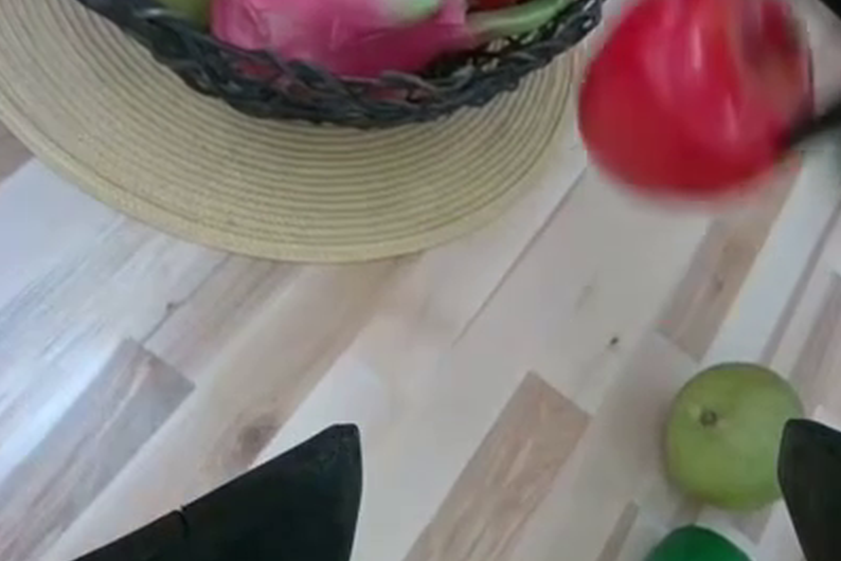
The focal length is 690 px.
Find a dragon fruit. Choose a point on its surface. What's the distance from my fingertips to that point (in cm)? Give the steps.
Where the fingertips would meet: pixel (572, 455), depth ~ 11.0 cm
Dragon fruit: pixel (354, 9), depth ~ 29.1 cm
Ahead = object depth - fingertip depth = 29.1 - 11.0 = 18.1 cm
Right of the fingertips ~ -7.6 cm
Down from the fingertips ~ -15.8 cm
Distance = sqrt(ahead**2 + right**2 + down**2) = sqrt(18.1**2 + (-7.6)**2 + (-15.8)**2) = 25.2 cm
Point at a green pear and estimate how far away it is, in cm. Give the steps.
Pixel: (736, 405)
Edge pixels: (710, 502), (750, 364)
Span in the image = sqrt((750 - 710)**2 + (502 - 364)**2) = 144 px
Physical span ~ 7.8 cm
Distance = focal length * physical span / span in the image = 690 * 7.8 / 144 = 37.4 cm
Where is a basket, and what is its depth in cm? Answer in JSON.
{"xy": [316, 96], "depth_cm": 29.2}
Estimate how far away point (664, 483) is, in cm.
40.4
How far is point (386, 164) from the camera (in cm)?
39.5
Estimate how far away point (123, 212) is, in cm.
33.9
